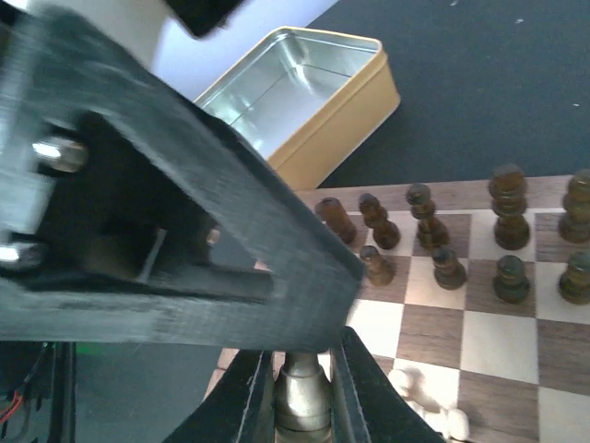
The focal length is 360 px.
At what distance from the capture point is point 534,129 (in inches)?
9.80

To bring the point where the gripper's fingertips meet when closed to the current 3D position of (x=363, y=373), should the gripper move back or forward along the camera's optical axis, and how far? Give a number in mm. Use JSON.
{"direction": "back", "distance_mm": 30}

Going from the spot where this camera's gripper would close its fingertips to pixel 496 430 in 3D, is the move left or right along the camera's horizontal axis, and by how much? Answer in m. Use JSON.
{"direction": "right", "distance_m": 0.083}

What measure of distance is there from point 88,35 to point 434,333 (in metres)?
0.18

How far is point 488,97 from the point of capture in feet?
0.93

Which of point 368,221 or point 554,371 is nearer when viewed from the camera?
point 554,371

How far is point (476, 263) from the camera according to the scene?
7.56 inches

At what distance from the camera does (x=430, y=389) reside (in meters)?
0.17

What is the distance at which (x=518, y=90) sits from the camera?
274 millimetres

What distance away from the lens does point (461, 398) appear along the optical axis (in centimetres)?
16.1

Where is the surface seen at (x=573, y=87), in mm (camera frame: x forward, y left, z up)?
(252, -200, 96)

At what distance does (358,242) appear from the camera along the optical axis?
23.6 centimetres

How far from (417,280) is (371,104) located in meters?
0.17

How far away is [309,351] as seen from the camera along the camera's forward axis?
0.227 ft

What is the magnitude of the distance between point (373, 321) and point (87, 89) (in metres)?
0.18

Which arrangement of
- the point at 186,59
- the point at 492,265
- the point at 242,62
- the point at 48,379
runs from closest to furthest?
the point at 492,265, the point at 48,379, the point at 242,62, the point at 186,59

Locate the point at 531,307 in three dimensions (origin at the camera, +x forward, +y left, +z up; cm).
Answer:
(16.8, -11.3, -4.0)

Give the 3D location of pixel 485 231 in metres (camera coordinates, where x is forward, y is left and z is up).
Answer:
(0.200, -0.108, -0.005)

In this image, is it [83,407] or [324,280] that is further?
[83,407]

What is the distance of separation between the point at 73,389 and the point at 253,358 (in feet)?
1.10

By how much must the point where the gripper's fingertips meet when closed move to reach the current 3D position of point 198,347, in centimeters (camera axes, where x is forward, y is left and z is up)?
(18.5, 7.5, -6.4)

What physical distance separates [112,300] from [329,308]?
4.2 cm

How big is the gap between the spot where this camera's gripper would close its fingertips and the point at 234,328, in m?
0.03

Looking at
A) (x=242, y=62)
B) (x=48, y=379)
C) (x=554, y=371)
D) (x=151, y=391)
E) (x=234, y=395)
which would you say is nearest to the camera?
(x=234, y=395)

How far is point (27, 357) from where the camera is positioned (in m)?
0.33

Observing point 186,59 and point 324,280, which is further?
point 186,59

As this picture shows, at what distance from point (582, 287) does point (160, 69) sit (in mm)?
557
